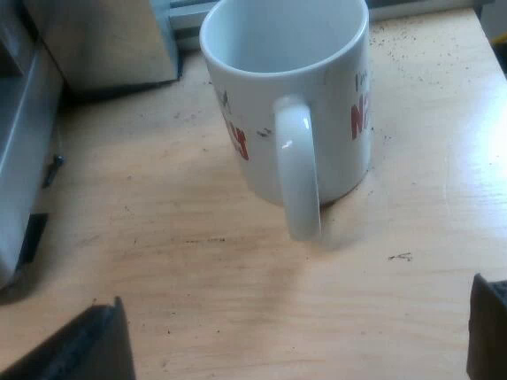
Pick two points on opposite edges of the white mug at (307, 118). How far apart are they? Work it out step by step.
Physical span ~ 7.6 cm
Opposite edges: (224, 120), (369, 118)
Span in the image = sqrt((369 - 224)**2 + (120 - 118)**2) = 145 px
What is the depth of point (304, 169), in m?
0.23
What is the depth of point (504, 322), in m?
0.09
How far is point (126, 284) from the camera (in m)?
0.29
